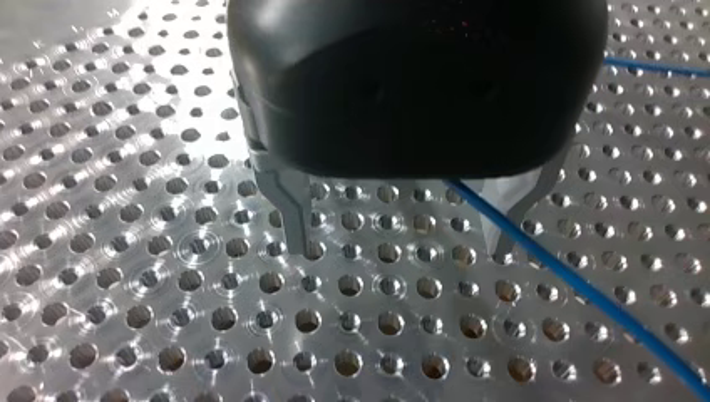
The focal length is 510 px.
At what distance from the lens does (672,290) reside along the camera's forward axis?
0.187 meters

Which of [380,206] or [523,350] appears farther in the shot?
[380,206]

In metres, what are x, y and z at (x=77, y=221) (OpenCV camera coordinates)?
(-0.108, 0.002, 0.196)

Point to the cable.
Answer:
[588, 290]

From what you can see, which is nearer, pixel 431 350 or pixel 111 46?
pixel 431 350

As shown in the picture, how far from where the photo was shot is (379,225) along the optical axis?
0.200 meters

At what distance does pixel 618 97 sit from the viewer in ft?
0.814

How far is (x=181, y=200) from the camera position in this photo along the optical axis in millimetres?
204

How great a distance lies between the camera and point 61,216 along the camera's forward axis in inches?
7.74

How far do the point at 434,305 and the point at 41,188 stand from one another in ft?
0.531

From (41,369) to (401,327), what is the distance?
11.7 cm

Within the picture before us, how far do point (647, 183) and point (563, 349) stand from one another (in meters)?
0.091

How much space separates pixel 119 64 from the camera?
250 mm

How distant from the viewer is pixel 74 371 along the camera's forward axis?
163 mm

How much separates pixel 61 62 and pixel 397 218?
18.5 cm

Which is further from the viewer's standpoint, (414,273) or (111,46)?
(111,46)

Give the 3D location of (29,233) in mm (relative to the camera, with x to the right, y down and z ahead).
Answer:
(-124, 6, 192)

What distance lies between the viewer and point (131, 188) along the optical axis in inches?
8.11
